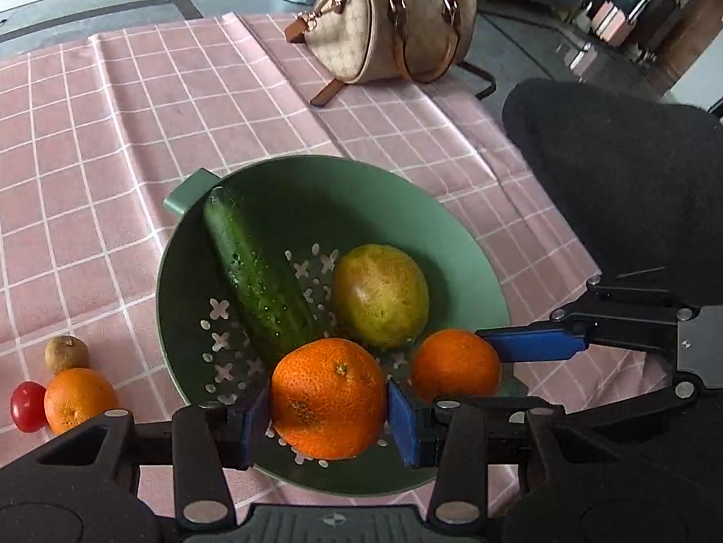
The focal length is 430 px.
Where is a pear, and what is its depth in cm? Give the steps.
Position in the image: (380, 293)
Endpoints: (375, 244), (386, 350)
Size in pixels = √((386 − 375)² + (350 − 244)²) = 107 px
Actual size ≈ 6.6 cm
Depth = focal length × actual size / size in pixels = 430 × 6.6 / 107 = 26.5 cm
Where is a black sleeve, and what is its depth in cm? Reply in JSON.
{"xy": [636, 188], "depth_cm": 35.7}
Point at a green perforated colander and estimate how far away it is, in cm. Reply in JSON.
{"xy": [467, 268], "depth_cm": 26.5}
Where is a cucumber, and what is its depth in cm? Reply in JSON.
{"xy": [255, 275], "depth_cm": 21.2}
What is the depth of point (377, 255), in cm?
25.6
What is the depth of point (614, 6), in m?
2.520
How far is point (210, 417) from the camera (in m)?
0.100
